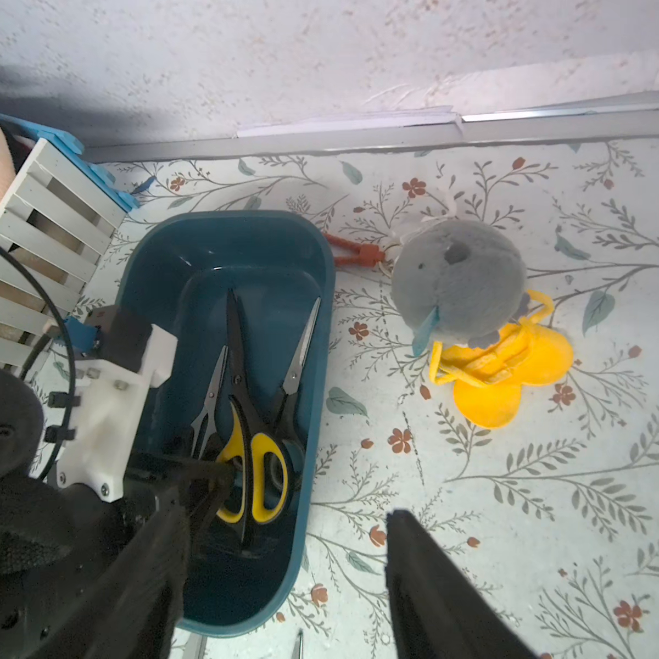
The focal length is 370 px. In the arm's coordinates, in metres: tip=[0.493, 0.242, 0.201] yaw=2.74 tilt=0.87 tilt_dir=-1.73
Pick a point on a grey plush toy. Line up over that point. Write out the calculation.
Grey plush toy: pixel (459, 275)
Where the gripper would land: (355, 497)
Offset right in the image ≈ 0.074 m
Offset up in the image ≈ 0.112 m
Image right, in the arm's axes = (cos(yaw), sin(yaw)) = (cos(2.74), sin(2.74)) = (-0.920, 0.391)
Image up, in the arm's axes = (-sin(yaw), cos(yaw)) = (-0.391, -0.920)
Move = offset right × image right + offset up × image up = 0.074 × (-0.920, 0.391) + 0.112 × (-0.391, -0.920) = (-0.112, -0.074) m
New position = tip + move = (0.493, 0.242) + (-0.112, -0.074) = (0.381, 0.168) m
Distance to move = √((-0.112)² + (-0.074)²) = 0.134 m
Lined up before the move (within 0.02 m)? 0.134 ≥ 0.02, so no
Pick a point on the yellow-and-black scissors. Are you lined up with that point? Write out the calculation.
Yellow-and-black scissors: pixel (258, 454)
Where the gripper would land: (355, 497)
Offset right in the image ≈ -0.066 m
Offset up in the image ≈ 0.026 m
Image right, in the arm's axes = (cos(yaw), sin(yaw)) = (cos(2.74), sin(2.74)) = (-0.920, 0.391)
Image up, in the arm's axes = (-sin(yaw), cos(yaw)) = (-0.391, -0.920)
Move = offset right × image right + offset up × image up = -0.066 × (-0.920, 0.391) + 0.026 × (-0.391, -0.920) = (0.051, -0.050) m
New position = tip + move = (0.493, 0.242) + (0.051, -0.050) = (0.544, 0.192) m
Distance to move = √(0.051² + (-0.050)²) = 0.071 m
Lined up (within 0.02 m)? 0.071 ≥ 0.02, so no
